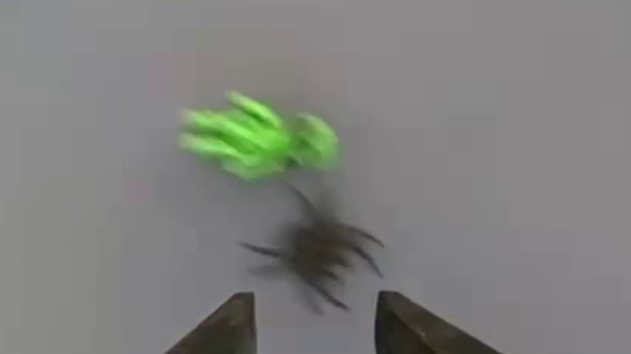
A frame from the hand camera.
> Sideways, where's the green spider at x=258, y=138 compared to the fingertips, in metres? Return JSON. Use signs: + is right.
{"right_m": -0.014}
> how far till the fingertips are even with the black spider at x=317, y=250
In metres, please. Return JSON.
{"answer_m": 0.036}
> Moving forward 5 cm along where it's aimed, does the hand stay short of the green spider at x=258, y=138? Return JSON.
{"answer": false}
